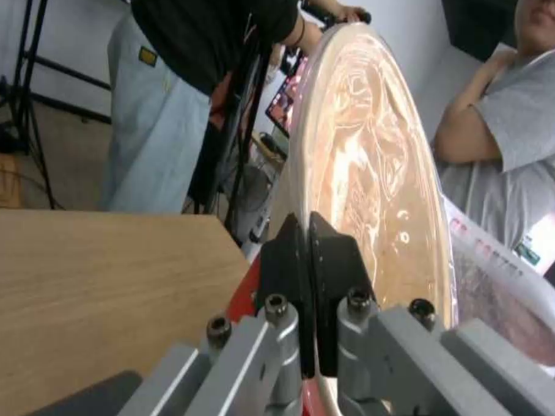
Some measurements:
Given the point at x=366, y=101 and the point at x=257, y=77, return the one farther from the camera.

Probably the point at x=257, y=77.

depth of the point at x=183, y=106

The depth is 0.846m.

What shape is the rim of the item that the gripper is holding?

It looks like a long oval from this angle.

distance camera the point at x=150, y=338

Roughly 0.394m from the viewpoint.

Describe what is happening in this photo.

A gripper with dark fingertips is holding the edge of a pale object with a shiny, wrinkled, clear plastic-like surface. A wooden tabletop is on the left, and clear plastic packaging is on the right. Two people are partly visible behind, one in light blue trousers and one in a grey shirt.

I'd like the distance from the camera to the point at x=376, y=168.

The point at x=376, y=168 sits about 0.222m away.

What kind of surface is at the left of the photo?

A light brown wooden tabletop

